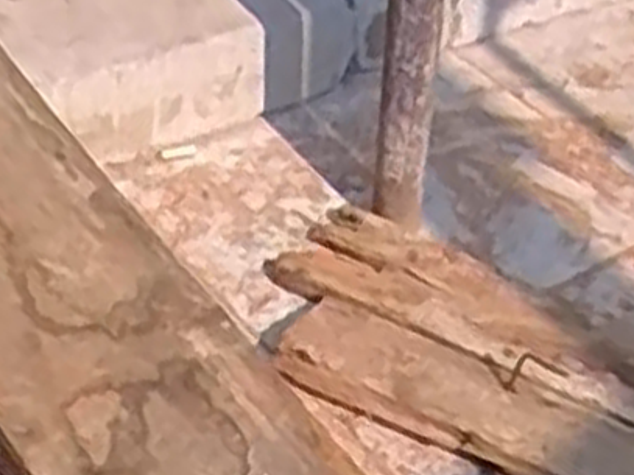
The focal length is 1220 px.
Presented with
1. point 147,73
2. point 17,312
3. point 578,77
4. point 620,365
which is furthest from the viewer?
point 578,77

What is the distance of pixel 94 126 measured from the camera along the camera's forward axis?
1037 millimetres

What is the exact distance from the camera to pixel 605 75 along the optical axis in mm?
1245

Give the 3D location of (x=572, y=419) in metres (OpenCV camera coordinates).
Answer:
(0.179, 0.128, 0.844)

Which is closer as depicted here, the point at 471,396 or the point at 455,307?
the point at 471,396

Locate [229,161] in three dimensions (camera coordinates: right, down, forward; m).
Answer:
(-0.078, -0.068, 1.103)

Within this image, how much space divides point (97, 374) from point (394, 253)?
0.981 feet

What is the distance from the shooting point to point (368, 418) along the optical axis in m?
0.848

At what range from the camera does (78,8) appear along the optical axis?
112.3 cm

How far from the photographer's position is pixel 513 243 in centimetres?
104.0

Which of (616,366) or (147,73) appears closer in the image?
(616,366)

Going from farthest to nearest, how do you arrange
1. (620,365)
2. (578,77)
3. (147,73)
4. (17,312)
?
(578,77), (147,73), (620,365), (17,312)

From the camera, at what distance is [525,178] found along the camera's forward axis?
3.591 ft

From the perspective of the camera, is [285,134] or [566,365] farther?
[285,134]

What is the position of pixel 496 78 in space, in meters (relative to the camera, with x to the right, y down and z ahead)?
(0.179, -0.159, 1.213)

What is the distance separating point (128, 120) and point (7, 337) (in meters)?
0.325

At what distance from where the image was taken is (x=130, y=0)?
112.9cm

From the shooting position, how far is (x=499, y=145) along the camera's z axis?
1130mm

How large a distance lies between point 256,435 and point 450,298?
0.834 ft

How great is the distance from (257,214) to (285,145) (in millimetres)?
98

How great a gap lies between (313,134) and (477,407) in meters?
0.397

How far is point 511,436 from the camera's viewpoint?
2.624 ft

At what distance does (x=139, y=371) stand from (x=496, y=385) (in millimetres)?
259
